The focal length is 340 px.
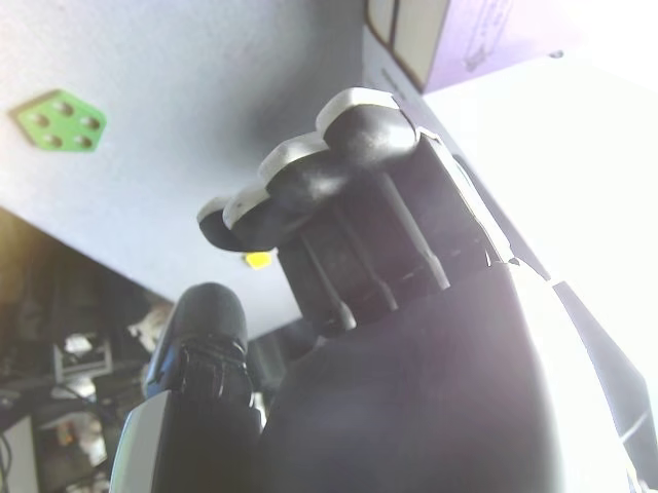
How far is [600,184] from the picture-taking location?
0.210m

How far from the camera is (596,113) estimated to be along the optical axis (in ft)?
0.725

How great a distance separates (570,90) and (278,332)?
21.51 inches

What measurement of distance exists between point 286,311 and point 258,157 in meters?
0.332

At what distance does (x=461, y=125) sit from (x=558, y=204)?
7.7cm

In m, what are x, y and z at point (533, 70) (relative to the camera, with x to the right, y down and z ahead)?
(0.122, -0.129, 0.226)

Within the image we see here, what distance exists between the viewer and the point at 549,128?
0.692 ft

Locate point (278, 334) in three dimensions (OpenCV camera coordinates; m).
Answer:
(-0.136, 0.133, 0.623)

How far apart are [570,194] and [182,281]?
0.405 m

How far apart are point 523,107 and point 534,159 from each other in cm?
3.5

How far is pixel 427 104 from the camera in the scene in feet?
0.677

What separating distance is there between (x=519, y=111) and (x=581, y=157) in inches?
1.97

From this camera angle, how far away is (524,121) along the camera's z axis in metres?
0.204

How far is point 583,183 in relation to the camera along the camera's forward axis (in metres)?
0.210

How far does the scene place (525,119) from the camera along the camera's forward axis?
0.205 m

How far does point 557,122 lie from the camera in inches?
8.41

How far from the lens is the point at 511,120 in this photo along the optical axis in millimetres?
201

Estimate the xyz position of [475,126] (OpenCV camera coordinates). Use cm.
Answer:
(7.0, -7.7, 19.2)
